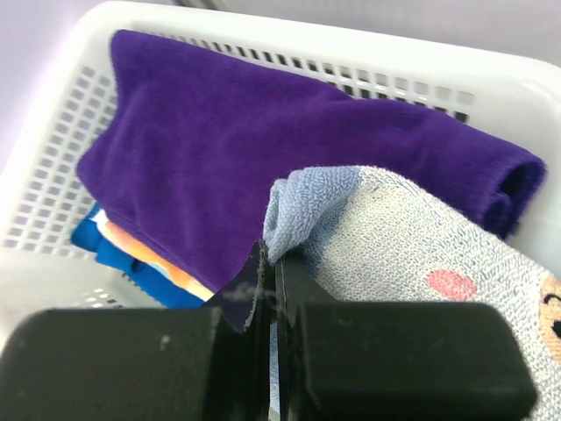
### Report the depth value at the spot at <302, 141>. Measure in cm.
About 20.3 centimeters.

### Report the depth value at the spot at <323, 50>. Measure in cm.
About 18.6 centimeters.

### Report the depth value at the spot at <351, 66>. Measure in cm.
About 18.3 centimeters.

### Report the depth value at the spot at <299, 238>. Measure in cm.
About 12.2 centimeters.

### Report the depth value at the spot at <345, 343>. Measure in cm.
About 3.2 centimeters.

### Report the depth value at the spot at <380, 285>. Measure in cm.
About 11.6 centimeters.

